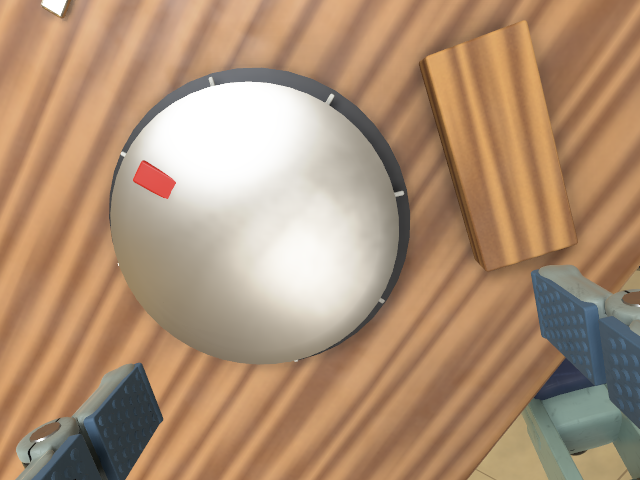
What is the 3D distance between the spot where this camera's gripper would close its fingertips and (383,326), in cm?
18.8

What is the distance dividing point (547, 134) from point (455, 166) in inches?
2.21

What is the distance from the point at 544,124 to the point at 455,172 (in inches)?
2.26

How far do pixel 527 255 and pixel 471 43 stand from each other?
13.4 cm

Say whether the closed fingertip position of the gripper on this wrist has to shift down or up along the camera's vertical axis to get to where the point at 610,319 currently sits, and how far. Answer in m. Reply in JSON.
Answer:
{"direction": "up", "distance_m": 0.019}

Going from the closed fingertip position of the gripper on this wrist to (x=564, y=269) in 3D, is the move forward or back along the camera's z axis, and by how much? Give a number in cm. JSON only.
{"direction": "back", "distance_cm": 1.9}

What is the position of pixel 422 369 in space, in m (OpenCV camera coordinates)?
(0.077, 0.097, 0.357)

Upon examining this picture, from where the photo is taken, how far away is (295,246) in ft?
0.999

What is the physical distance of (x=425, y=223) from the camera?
33.0cm

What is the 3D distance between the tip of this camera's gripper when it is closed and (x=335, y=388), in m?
0.210

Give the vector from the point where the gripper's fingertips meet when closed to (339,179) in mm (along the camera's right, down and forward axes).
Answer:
(6, -76, 128)

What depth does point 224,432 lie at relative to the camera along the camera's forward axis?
1.239ft

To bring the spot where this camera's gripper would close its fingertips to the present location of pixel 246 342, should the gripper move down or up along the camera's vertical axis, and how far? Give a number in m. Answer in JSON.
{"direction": "down", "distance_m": 0.032}

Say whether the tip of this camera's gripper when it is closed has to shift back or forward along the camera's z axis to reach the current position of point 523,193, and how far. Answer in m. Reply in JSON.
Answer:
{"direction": "forward", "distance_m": 0.126}

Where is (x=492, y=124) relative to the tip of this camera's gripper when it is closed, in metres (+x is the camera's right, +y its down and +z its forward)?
(0.097, -0.107, 0.117)

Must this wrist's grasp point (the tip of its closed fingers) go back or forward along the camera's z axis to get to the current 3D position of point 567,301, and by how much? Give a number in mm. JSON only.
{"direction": "back", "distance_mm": 33}

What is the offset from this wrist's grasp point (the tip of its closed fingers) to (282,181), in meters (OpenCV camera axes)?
(-0.029, -0.075, 0.128)

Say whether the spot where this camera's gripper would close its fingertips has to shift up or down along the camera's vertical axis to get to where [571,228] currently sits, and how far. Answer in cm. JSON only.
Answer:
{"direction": "up", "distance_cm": 4.5}

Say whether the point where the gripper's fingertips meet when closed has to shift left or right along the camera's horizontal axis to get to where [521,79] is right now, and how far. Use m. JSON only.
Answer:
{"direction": "right", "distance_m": 0.112}

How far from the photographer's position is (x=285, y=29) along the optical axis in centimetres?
30.2
